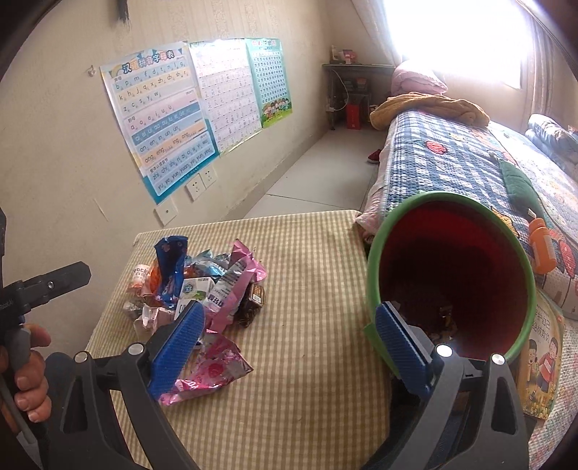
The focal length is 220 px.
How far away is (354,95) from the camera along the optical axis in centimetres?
184.8

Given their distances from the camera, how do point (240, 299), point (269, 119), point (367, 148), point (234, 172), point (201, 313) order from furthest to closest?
point (367, 148) → point (269, 119) → point (234, 172) → point (240, 299) → point (201, 313)

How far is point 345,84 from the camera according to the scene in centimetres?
181.6

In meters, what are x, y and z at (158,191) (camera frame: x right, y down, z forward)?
(-0.495, -0.200, 0.717)

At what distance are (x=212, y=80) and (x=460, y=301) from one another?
115.2 centimetres

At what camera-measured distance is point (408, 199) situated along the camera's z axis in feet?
0.82

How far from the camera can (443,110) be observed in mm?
847

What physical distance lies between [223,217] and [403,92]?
170.3 centimetres

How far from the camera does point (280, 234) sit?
0.43 m

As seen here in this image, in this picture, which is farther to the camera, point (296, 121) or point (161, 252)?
point (296, 121)

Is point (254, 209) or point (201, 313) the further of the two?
point (254, 209)

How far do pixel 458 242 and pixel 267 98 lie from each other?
4.170ft

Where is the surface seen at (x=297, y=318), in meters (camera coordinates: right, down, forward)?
(0.011, 0.106, 0.304)

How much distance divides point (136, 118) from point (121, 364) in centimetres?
81.6

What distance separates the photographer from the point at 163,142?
67.2 cm

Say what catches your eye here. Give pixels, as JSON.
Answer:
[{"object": "picture book", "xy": [538, 365]}, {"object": "orange bottle", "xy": [542, 246]}]

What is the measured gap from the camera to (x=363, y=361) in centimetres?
24.4

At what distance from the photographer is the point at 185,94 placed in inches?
26.28
